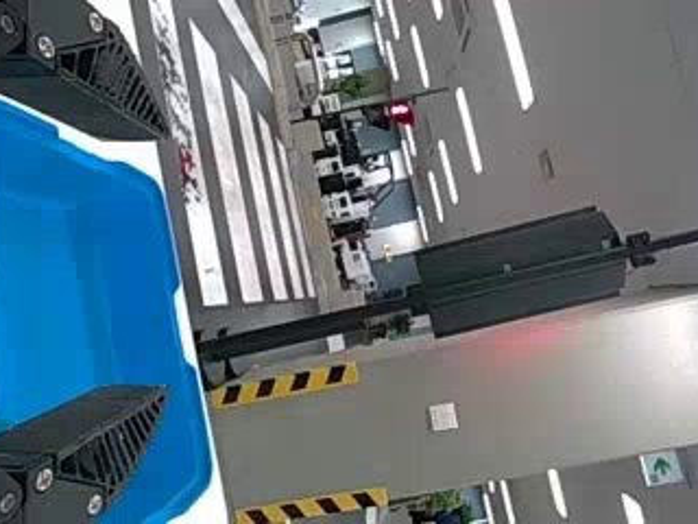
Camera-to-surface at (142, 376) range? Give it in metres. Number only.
0.48
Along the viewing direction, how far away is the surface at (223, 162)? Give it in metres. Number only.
3.66
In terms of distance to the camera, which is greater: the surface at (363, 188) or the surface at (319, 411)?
surface at (363, 188)
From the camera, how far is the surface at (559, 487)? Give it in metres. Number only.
4.81
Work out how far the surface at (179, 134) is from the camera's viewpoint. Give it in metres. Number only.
2.89
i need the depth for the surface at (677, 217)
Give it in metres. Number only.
2.73
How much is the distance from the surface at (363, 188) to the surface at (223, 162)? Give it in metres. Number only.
4.16
